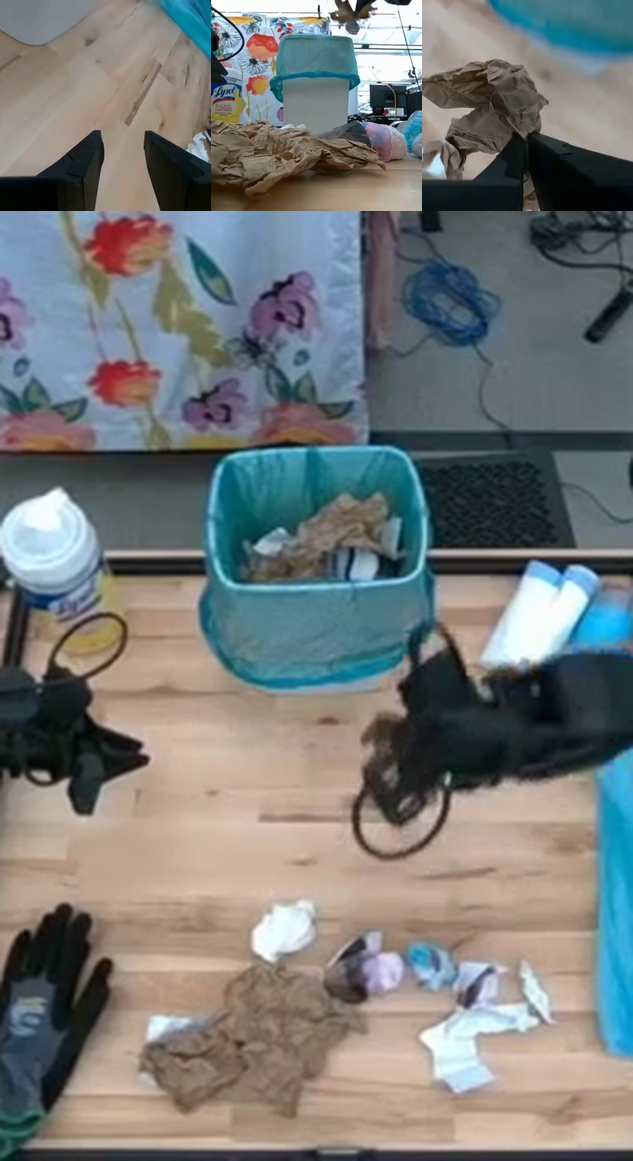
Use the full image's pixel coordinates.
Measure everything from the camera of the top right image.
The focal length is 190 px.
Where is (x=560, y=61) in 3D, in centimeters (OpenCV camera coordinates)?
(6.5, -8.9, 40.0)

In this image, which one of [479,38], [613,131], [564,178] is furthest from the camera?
[479,38]

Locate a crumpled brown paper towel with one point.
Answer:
[493,108]

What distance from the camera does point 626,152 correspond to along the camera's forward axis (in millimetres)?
354

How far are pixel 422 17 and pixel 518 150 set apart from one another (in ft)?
1.647

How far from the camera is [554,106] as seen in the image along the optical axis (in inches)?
14.85

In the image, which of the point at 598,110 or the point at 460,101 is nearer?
the point at 460,101

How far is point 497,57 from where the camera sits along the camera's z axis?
1.338 feet

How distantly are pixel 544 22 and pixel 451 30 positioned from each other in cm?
29.0

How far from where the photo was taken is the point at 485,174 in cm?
6.2

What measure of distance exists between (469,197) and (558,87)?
36.2cm

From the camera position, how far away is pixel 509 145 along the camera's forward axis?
0.086m

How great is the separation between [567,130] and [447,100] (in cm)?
27.2

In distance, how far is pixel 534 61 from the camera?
402mm

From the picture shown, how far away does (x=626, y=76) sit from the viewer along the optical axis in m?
0.389

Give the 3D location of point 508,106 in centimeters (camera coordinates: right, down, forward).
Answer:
(-1.2, 0.1, 11.7)

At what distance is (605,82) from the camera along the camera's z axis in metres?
0.387

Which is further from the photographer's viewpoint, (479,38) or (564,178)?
(479,38)
